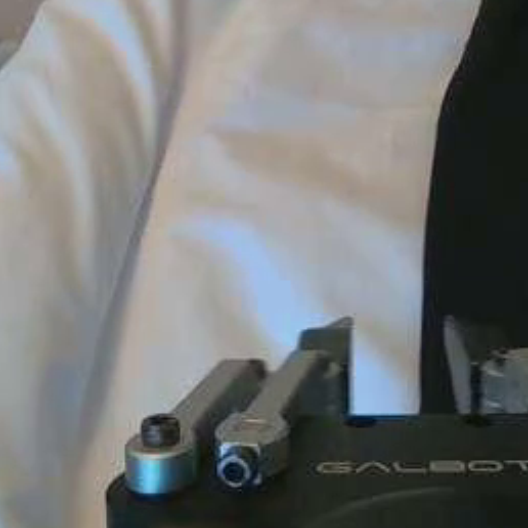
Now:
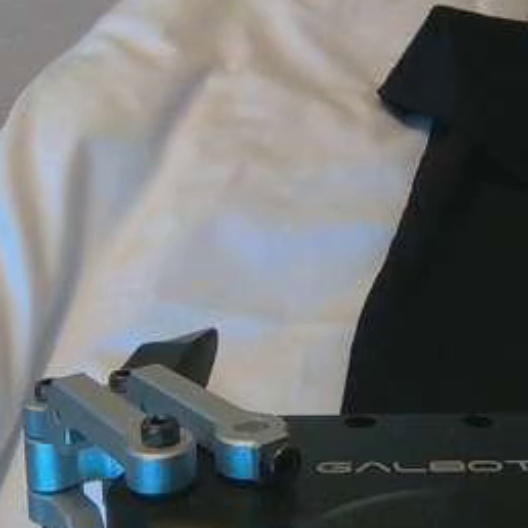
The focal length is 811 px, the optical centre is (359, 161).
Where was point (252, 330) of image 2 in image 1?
[345, 114]
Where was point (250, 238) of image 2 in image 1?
[338, 39]
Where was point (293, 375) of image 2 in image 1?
[384, 148]
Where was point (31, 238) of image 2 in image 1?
[145, 34]
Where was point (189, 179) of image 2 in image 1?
out of view
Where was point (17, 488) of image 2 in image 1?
[159, 226]
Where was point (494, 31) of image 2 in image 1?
out of view
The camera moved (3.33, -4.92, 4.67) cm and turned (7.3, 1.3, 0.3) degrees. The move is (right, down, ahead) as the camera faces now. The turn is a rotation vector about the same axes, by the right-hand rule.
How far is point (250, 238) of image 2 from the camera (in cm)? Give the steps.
In image 1: (338, 39)
Lens distortion: small
With the camera's turn undone = (338, 39) rotated by (-7.3, -1.3, -0.3) degrees = (320, 143)
Disparity in y = 143 - 238 = -95 px
Pixels from centre = 143 - 161 = -18 px
Depth = (focal length * move down - pixels from centre * move ahead) / disparity = (811 * (-4.92) - (-18) * 4.67) / (-95) = (-3990.12 - (-84.06)) / (-95) = -3906.06 / (-95) = 41.1 cm
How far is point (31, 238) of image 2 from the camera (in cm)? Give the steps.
In image 1: (145, 34)
Lens distortion: small
With the camera's turn undone = (145, 34) rotated by (-7.3, -1.3, -0.3) degrees = (127, 139)
Disparity in y = 139 - 238 = -99 px
Pixels from centre = 139 - 161 = -22 px
Depth = (focal length * move down - pixels from centre * move ahead) / disparity = (811 * (-4.92) - (-22) * 4.67) / (-99) = (-3990.12 - (-102.74)) / (-99) = -3887.38 / (-99) = 39.3 cm
